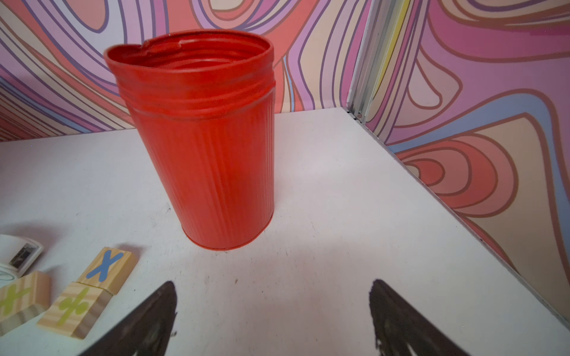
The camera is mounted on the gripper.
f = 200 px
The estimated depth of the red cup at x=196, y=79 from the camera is 9.8 cm.
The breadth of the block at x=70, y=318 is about 3.6 cm.
